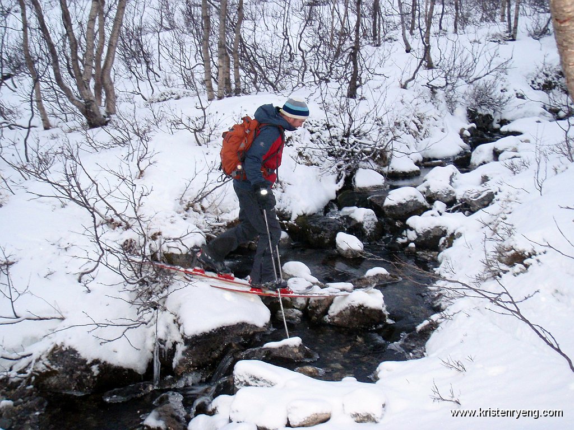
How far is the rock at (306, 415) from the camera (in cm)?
309.5
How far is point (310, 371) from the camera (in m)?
4.395
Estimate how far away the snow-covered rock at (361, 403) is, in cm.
307.0
